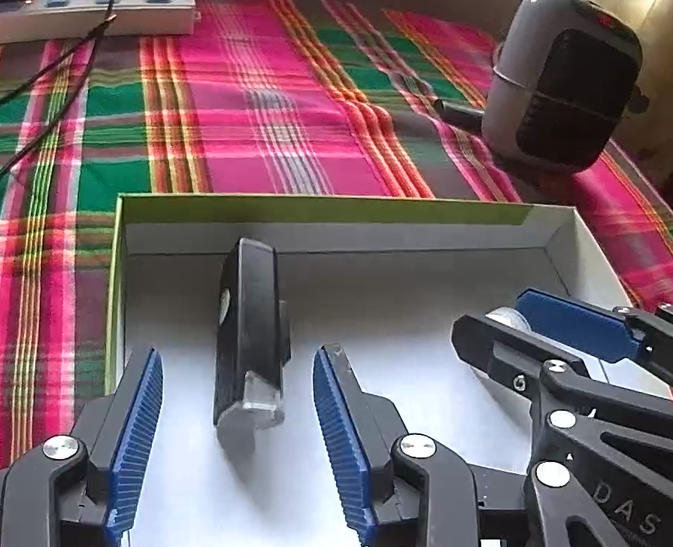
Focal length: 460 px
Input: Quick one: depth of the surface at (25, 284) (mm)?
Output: It's roughly 159mm from the lens.
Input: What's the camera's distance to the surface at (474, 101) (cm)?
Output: Its depth is about 38.1cm.
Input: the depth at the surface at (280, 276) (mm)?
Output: The depth is 199mm.
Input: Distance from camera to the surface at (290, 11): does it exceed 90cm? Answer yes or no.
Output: No.
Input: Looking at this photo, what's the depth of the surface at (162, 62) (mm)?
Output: I'd say 281mm.
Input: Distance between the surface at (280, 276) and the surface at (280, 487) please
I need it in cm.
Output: It comes to 9.0cm.
